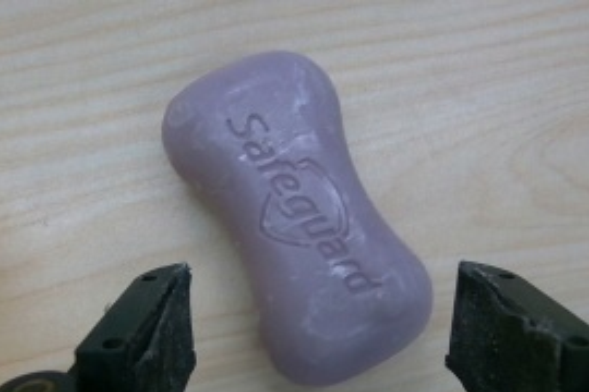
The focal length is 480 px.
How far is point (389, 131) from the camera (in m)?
0.157
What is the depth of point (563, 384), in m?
0.071
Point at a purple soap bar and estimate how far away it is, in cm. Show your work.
Position in the image: (256, 144)
Endpoints: (223, 67), (372, 365)
Span in pixels = √((372 - 223)² + (365 - 67)²) = 333 px
Actual span ≈ 9.1 cm
Distance = focal length × actual span / span in pixels = 480 × 9.1 / 333 = 13.1 cm
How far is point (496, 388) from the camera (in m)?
0.087
